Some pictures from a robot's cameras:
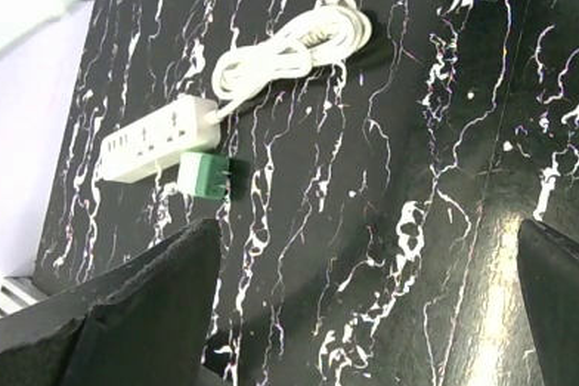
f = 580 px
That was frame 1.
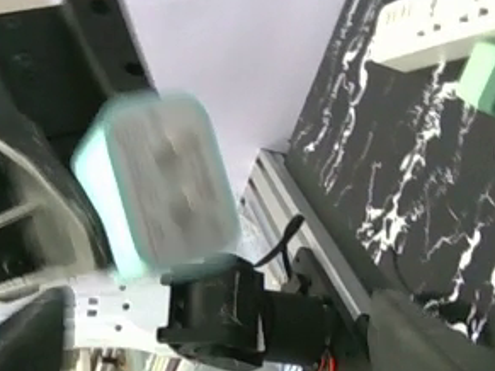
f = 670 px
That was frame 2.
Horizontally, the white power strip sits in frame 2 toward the right.
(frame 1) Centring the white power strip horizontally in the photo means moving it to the right.
